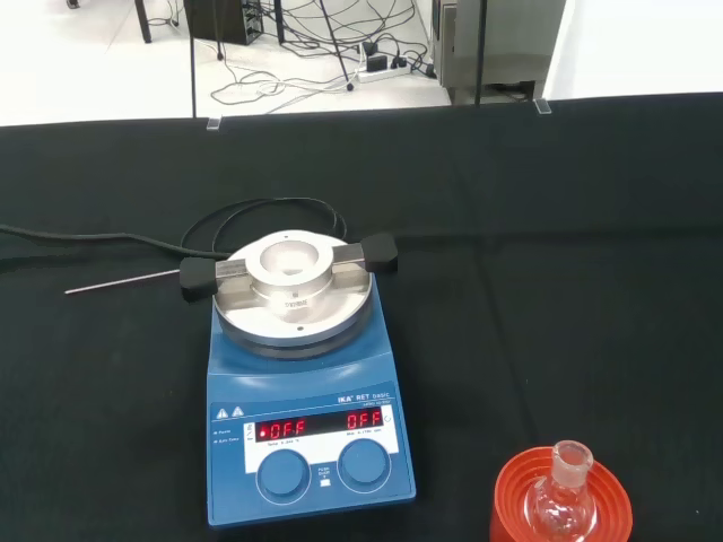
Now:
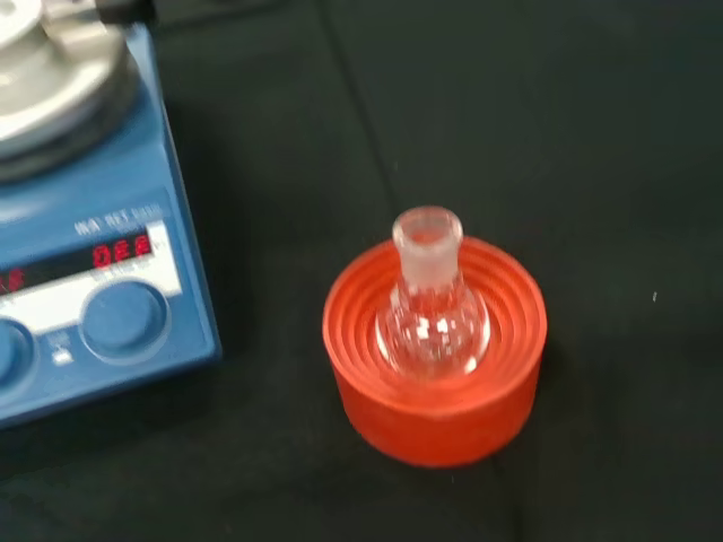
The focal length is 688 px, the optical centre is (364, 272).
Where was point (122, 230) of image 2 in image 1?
[366, 406]
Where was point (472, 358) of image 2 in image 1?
[582, 536]
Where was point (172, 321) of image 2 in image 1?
[391, 470]
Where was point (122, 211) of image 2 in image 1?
[366, 393]
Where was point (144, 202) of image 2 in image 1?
[379, 389]
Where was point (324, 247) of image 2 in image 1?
[478, 433]
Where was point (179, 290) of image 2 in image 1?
[396, 451]
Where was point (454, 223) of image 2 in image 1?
[589, 454]
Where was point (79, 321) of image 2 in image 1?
[337, 461]
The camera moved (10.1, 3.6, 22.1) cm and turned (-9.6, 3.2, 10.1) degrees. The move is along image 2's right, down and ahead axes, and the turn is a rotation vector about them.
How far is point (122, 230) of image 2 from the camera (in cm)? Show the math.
In image 1: (366, 406)
Lens distortion: small
Without the rotation = (366, 406) rotated by (9.6, -3.2, -10.1) degrees = (341, 291)
Parallax in x = 341 - 122 = 219 px
Pixels from centre = 341 - 364 = -23 px
Depth = (focal length × move right - pixels from centre × move ahead) / parallax = (688 × 10.1 - (-23) × 22.1) / 219 = (6948.8 - (-508.3)) / 219 = 7457.1 / 219 = 34.1 cm
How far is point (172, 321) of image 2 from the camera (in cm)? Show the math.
In image 1: (391, 470)
Lens distortion: small
Without the rotation = (391, 470) rotated by (9.6, -3.2, -10.1) degrees = (376, 346)
Parallax in x = 376 - 172 = 204 px
Pixels from centre = 376 - 364 = 12 px
Depth = (focal length × move right - pixels from centre × move ahead) / parallax = (688 × 10.1 - 12 × 22.1) / 204 = (6948.8 - 265.2) / 204 = 6683.6 / 204 = 32.8 cm
